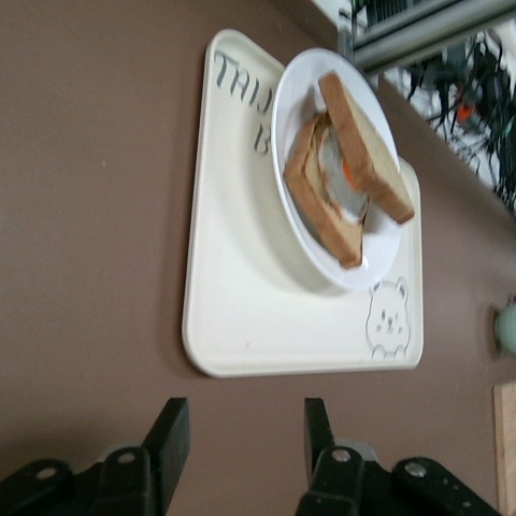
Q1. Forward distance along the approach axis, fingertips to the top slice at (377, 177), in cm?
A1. The axial distance from the jaws to the top slice at (377, 177) is 20.2 cm.

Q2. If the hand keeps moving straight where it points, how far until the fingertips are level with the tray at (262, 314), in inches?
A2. Looking down the gripper's axis, the fingertips are behind the tray at (262, 314) by 6.9 in.

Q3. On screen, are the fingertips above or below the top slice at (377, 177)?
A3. In the image, the fingertips are below the top slice at (377, 177).

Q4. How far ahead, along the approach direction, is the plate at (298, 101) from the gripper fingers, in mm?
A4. Moving straight along its axis, the tool tip reaches the level of the plate at (298, 101) after 234 mm.

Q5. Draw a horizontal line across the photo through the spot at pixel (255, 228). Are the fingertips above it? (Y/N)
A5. N.

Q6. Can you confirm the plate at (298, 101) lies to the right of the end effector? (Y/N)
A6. Y

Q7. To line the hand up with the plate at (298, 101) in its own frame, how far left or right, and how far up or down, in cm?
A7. The in-plane displacement from the gripper axis to the plate at (298, 101) amounts to 3.4 cm to the right and 19.0 cm up.

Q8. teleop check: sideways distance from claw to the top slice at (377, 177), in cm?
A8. To line the gripper up with the top slice at (377, 177), it needs to move 10.0 cm to the right.

